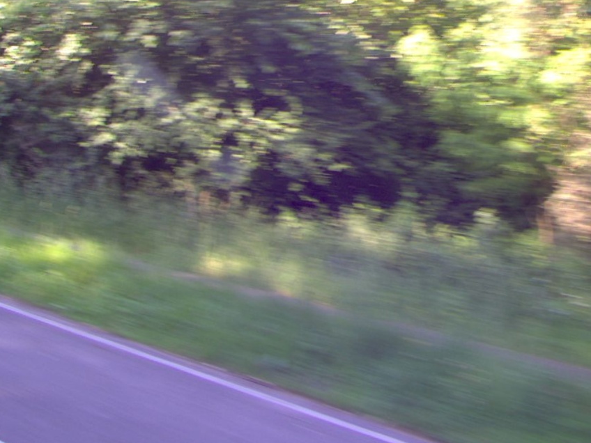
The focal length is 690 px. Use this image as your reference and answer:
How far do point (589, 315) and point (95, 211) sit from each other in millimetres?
8455

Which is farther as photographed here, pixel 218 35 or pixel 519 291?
pixel 218 35

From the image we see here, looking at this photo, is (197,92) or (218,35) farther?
(197,92)

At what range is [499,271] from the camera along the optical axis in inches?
356

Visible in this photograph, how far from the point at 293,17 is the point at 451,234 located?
4701 millimetres

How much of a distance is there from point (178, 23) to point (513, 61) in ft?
19.7

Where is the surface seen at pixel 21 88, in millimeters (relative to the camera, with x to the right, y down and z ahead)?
(-5695, -2669, 14289)

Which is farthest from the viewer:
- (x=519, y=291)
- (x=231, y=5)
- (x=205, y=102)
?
(x=205, y=102)

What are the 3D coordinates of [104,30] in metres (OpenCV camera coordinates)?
(-3.12, -2.99, 11.10)

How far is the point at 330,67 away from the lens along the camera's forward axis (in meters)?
12.6

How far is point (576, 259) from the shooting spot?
9.51 m

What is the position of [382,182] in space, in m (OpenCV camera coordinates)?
(1.97, -0.86, 15.33)

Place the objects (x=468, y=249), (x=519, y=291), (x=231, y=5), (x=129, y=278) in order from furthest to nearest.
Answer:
(x=468, y=249)
(x=231, y=5)
(x=519, y=291)
(x=129, y=278)

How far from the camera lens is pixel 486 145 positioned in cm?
1089

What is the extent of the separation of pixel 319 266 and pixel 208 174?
3808 mm

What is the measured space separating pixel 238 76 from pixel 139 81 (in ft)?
6.00

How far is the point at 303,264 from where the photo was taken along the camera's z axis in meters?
10.1

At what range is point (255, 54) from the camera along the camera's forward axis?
11439 mm

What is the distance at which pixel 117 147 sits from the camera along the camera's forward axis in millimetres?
13555

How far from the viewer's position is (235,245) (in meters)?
11.1

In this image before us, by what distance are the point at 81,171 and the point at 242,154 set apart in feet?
12.0

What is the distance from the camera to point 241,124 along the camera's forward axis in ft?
42.5

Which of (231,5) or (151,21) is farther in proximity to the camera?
(151,21)
